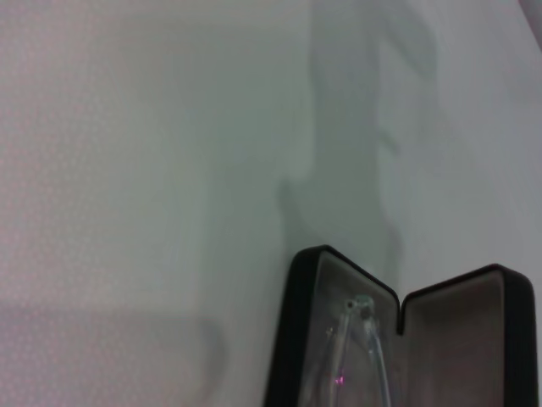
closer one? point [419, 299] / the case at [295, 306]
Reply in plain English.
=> Between point [419, 299] and the case at [295, 306], the one more in the foreground is the case at [295, 306].
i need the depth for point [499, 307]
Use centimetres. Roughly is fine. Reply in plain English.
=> Point [499, 307] appears at a camera distance of 19 cm.
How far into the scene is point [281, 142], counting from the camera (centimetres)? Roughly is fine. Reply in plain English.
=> The estimated depth of point [281, 142] from the camera is 21 cm.
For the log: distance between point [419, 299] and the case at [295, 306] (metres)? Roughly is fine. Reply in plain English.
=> Point [419, 299] and the case at [295, 306] sit about 0.07 m from each other.
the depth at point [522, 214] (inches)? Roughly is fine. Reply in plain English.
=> From the viewpoint of this photo, point [522, 214] is 18 in away.
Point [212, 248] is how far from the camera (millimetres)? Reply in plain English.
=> In this image, the depth of point [212, 248] is roughly 175 mm.
